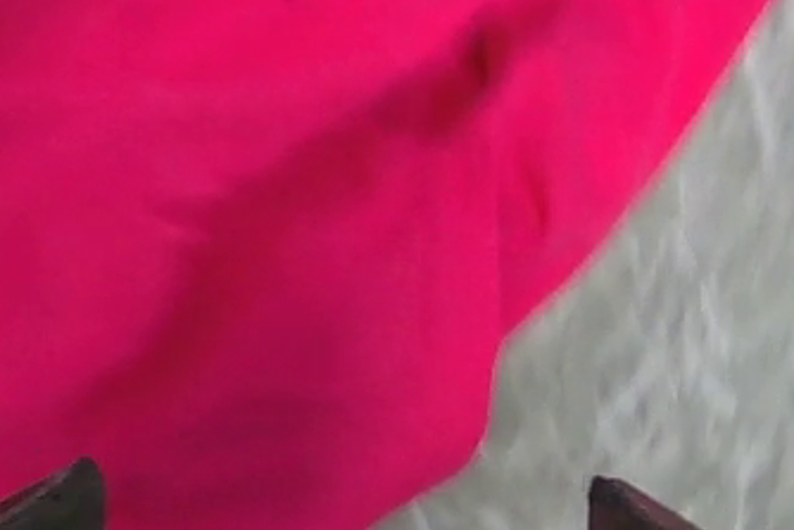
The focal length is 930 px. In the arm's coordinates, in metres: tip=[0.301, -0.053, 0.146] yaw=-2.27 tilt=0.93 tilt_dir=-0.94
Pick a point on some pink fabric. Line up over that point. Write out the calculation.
Pink fabric: at (205, 205)
Where the gripper would land: (240, 454)
Gap right in the picture ≈ -0.010 m
Gap up in the picture ≈ 0.068 m
Picture right, in the arm's axes = (cos(yaw), sin(yaw)) = (cos(-2.27), sin(-2.27)) = (-0.644, -0.765)
Picture up, in the arm's axes = (-sin(yaw), cos(yaw)) = (0.765, -0.644)
Move = gap right × picture right + gap up × picture up = -0.010 × (-0.644, -0.765) + 0.068 × (0.765, -0.644) = (0.058, -0.036) m
Goal = tip + move = (0.301, -0.053) + (0.058, -0.036) = (0.359, -0.089) m
Length of the move = √(0.058² + (-0.036)²) = 0.068 m
Lined up before the move (within 0.02 m)? 0.068 ≥ 0.02, so no
